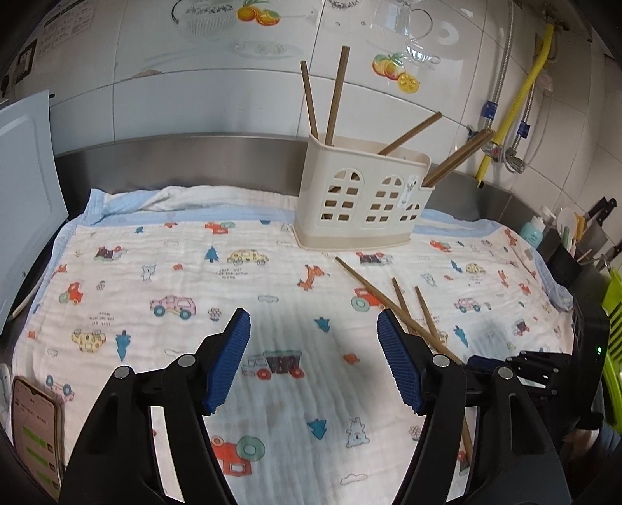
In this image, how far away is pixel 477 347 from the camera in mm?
234

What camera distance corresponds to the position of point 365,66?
0.980 ft

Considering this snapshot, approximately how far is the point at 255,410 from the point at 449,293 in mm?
293

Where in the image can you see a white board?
(23, 194)

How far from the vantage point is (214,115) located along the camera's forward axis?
0.309m

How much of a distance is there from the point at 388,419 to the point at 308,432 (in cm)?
7.1

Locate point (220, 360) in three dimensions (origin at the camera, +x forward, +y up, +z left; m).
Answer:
(0.078, -0.040, 0.034)

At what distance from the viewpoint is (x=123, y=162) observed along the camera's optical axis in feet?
0.936

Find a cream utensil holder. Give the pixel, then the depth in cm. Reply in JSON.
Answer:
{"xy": [362, 202], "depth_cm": 29.0}

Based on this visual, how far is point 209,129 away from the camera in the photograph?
322 mm

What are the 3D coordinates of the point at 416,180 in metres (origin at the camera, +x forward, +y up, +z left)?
(0.288, 0.095, -0.136)

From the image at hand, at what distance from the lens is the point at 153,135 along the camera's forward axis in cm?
29.7

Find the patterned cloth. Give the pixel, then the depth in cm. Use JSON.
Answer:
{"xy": [194, 272], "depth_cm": 25.2}

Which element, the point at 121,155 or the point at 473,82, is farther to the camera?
the point at 473,82

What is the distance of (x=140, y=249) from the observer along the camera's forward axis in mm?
256

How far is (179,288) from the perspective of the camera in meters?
0.230

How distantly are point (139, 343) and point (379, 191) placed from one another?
317mm

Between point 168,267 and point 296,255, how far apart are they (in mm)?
163

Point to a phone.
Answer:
(35,424)

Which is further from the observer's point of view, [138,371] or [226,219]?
[226,219]

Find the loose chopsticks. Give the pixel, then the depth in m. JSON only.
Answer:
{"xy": [373, 289], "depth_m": 0.279}

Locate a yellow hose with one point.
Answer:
(519,100)
